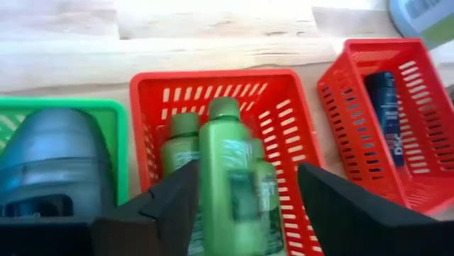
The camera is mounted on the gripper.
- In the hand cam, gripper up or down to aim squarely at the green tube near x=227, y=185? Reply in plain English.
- That's a move down.
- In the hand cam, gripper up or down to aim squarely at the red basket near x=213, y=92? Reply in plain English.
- That's a move up.
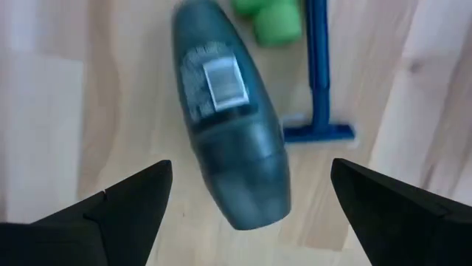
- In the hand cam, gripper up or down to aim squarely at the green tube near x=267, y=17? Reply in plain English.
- That's a move up.
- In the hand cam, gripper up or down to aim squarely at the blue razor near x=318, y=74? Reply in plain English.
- That's a move up.
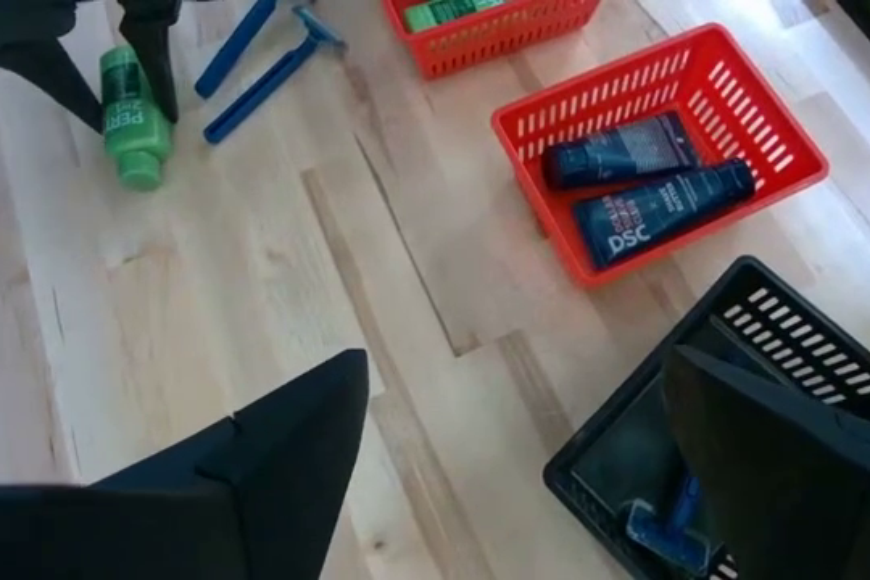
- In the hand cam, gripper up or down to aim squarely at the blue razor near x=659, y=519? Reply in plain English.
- That's a move down.
